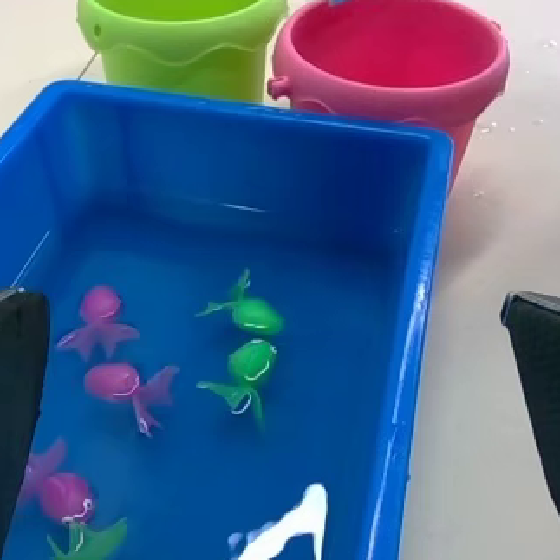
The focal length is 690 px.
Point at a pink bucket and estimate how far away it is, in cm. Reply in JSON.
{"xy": [385, 54], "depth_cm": 37.3}
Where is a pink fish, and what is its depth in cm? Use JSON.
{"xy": [111, 382], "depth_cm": 28.6}
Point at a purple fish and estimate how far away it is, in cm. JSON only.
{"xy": [66, 500], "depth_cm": 24.9}
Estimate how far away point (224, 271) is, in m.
0.337
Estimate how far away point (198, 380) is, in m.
0.288
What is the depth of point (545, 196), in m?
0.396
